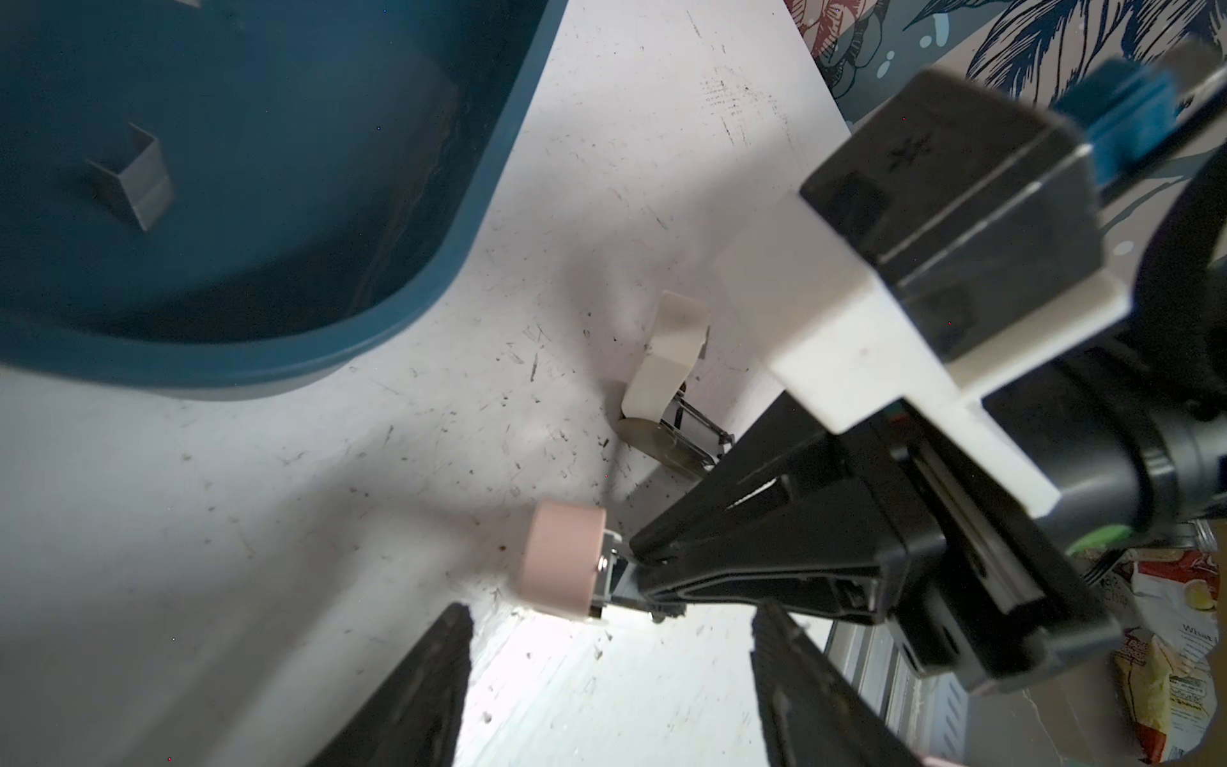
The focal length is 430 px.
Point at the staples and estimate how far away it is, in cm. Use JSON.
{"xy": [133, 176], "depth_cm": 10.0}
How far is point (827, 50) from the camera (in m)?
0.507
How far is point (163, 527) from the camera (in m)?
0.103
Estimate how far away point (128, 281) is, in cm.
10.8
